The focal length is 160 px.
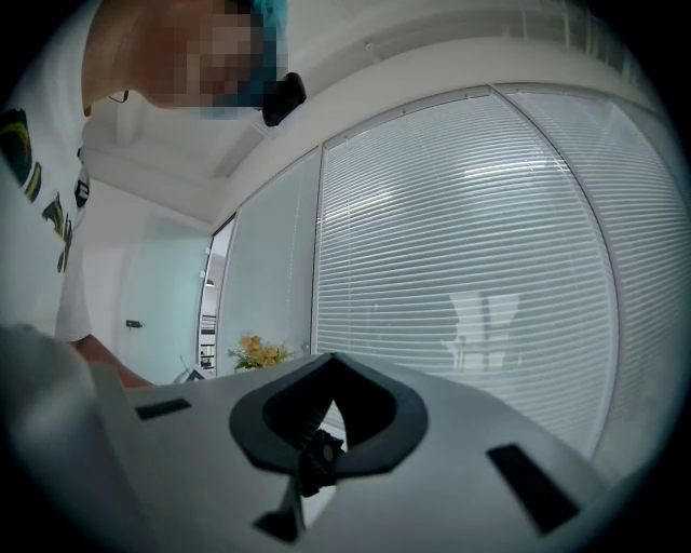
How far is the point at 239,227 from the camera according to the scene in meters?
1.271

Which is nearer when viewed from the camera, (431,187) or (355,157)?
(431,187)

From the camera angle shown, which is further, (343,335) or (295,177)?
(295,177)

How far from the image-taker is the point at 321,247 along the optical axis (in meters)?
0.725

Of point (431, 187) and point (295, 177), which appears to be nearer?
point (431, 187)

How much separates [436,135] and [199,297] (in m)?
2.574

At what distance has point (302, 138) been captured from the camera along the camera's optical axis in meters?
1.051

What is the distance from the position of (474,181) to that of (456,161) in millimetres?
120

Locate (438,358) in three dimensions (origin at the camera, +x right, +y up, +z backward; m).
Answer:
(0.267, -0.242, -0.405)

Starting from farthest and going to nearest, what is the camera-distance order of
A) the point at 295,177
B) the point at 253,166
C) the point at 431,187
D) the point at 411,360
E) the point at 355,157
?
1. the point at 253,166
2. the point at 295,177
3. the point at 355,157
4. the point at 431,187
5. the point at 411,360

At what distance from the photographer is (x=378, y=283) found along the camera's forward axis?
0.552m

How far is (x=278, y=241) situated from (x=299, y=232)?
0.180m

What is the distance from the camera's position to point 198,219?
5.581ft

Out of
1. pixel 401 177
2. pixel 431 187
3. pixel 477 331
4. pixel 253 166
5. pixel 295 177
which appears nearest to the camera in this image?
pixel 477 331

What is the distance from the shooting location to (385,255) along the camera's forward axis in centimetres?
56.0

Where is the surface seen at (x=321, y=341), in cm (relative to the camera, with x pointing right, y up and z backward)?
(-10.1, -26.9, -62.0)

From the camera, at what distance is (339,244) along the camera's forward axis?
674 mm

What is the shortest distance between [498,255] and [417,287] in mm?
263

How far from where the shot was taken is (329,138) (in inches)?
33.69

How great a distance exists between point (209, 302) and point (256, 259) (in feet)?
4.343

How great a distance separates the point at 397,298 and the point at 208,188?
9.835ft

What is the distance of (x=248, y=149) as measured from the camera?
1695 mm

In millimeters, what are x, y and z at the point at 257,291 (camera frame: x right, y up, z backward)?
(-541, -101, -916)
